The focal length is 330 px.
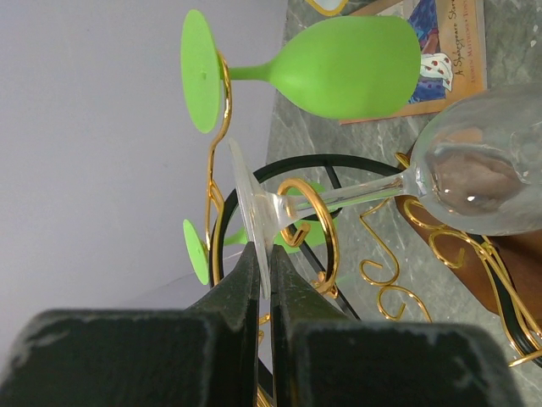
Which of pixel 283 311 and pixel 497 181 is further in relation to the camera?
pixel 497 181

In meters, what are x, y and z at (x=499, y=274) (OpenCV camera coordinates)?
(0.201, 0.060, 0.287)

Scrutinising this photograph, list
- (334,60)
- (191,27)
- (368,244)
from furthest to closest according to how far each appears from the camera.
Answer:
(368,244) > (334,60) > (191,27)

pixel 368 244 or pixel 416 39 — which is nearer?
pixel 416 39

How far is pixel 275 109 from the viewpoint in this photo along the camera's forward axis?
1.997 feet

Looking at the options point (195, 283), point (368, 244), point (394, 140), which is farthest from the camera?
point (195, 283)

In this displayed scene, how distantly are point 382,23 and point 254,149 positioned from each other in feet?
1.391

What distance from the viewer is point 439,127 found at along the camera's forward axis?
5.98 inches

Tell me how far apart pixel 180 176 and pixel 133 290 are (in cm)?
29.6

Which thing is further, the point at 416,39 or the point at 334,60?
the point at 416,39

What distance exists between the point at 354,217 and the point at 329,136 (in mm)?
130

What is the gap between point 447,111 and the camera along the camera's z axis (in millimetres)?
156

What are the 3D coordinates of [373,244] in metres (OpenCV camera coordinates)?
(0.154, 0.058, 0.491)

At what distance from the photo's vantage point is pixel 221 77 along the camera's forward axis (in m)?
0.195

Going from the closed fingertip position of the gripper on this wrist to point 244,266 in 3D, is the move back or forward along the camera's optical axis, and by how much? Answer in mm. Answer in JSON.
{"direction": "back", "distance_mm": 39}

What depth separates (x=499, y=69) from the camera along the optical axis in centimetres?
29.1

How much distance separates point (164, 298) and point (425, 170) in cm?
69.1

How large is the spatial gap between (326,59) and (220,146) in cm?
39.7

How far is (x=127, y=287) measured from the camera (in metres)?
0.702

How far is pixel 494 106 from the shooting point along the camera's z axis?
0.142 m

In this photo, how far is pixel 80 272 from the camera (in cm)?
60.9

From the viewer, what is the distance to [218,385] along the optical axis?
0.126 ft

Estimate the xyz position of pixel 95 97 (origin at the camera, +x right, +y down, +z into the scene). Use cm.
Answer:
(-23.6, -14.6, 44.5)

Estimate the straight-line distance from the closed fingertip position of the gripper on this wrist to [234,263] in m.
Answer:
0.695

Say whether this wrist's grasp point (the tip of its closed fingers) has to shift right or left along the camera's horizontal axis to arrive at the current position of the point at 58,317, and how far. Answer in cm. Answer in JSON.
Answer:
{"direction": "left", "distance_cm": 2.3}

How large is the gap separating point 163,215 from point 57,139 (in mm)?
234

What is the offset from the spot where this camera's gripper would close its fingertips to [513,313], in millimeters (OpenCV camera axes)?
(196, 68, 116)
